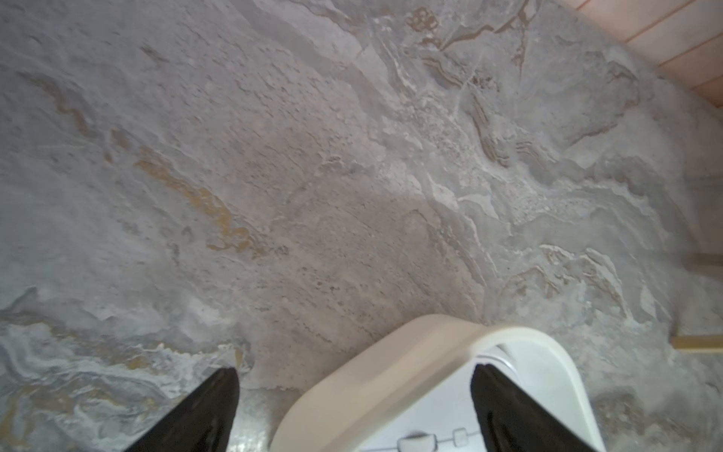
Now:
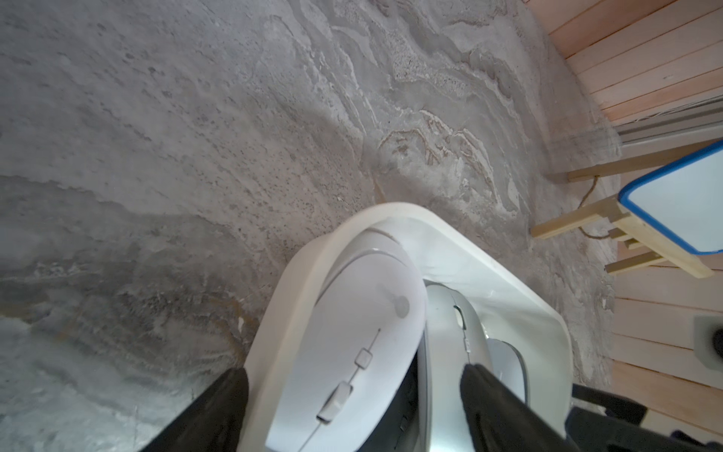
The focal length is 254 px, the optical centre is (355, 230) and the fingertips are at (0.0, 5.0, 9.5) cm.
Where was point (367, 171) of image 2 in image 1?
[487, 321]
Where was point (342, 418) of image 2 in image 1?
out of view
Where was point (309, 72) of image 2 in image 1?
[439, 247]
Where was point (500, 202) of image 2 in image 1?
[630, 315]
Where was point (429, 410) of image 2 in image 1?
out of view
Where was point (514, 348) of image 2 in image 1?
out of view
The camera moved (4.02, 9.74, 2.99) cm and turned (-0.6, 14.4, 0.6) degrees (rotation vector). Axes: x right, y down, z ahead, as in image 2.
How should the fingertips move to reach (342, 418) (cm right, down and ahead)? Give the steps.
Match in image 1: out of view, so can't triangulate
Depth ≈ 10.1 cm
Right of the camera ≈ -0.5 cm
Down from the camera ≈ 7.0 cm
From the fingertips = (right, down, depth) − fingertips = (-0.5, 7.0, 10.1) − (0.0, 5.0, 9.5) = (-0.5, 2.0, 0.6) cm
Is that point where the fingertips would close? no
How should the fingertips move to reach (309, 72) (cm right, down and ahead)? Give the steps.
Match in image 1: (439, 247)
Lens distortion: small
Without the rotation = (439, 247) rotated by (0.6, -14.4, -0.6) degrees = (372, 243)
Shift in y = 243 − 72 = 171 px
Pixels from centre = 243 − 230 = 13 px
Depth = (focal length × move down − pixels from centre × move ahead) / shift = (254 × 9.74 − 13 × 2.99) / 171 = (2473.96 − 38.87) / 171 = 2435.09 / 171 = 14.2 cm
Right of the camera ≈ -2.5 cm
Down from the camera ≈ -8.3 cm
From the fingertips = (right, down, depth) − fingertips = (-2.5, -8.3, 14.2) − (0.0, 5.0, 9.5) = (-2.5, -13.3, 4.7) cm
Is that point where the fingertips would close? no
